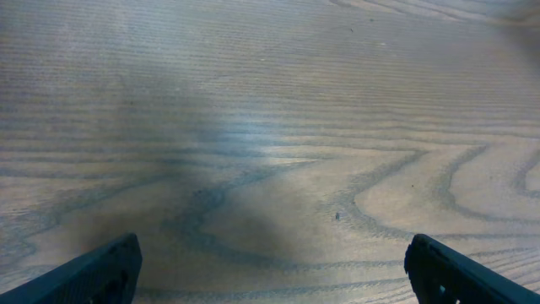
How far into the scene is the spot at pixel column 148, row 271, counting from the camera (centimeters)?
15 centimeters
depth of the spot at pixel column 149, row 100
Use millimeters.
187 millimeters
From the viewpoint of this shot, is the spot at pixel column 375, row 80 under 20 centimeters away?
No
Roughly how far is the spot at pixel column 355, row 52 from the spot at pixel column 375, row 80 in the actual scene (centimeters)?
4 centimeters
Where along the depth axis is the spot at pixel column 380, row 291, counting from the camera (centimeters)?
18 centimeters
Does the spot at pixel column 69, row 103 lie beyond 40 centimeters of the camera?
No
